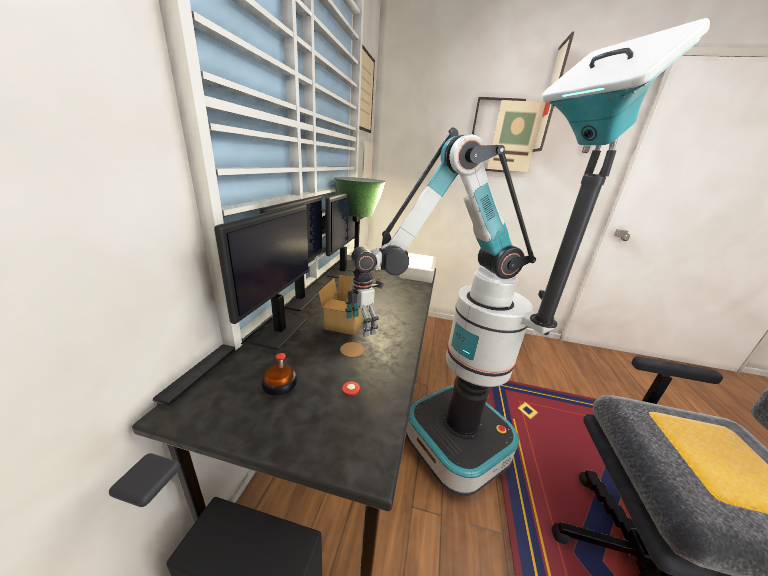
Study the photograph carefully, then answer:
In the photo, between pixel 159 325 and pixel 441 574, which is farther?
pixel 441 574

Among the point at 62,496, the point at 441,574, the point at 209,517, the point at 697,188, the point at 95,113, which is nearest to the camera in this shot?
the point at 95,113

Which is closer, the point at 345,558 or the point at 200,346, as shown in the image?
the point at 200,346

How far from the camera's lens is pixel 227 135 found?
0.886 m

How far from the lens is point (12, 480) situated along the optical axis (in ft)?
1.734

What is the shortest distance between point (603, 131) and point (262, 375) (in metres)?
1.181

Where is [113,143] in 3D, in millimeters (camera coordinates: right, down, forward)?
(-566, -302, 597)

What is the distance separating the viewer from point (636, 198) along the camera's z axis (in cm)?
209.1

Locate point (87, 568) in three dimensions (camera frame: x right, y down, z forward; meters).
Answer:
(-0.713, 0.674, 0.686)

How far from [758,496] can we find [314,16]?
86.73 inches

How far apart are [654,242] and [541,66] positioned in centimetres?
154.3

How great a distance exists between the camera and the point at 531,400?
189.5 cm

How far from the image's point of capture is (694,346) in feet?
7.858

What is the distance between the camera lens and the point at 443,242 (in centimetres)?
258.1

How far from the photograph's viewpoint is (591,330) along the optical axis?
2537 mm

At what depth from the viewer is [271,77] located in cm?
103.9

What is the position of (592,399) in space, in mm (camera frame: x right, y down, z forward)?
(1423, 761, 1948)

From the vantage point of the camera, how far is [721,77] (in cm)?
175.7

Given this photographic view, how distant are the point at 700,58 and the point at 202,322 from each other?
3053 mm

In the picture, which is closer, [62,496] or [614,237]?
[62,496]

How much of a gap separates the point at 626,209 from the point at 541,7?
149.1 cm

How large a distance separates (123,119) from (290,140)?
24.14 inches

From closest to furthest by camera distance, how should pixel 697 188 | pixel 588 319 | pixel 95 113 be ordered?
pixel 95 113, pixel 697 188, pixel 588 319
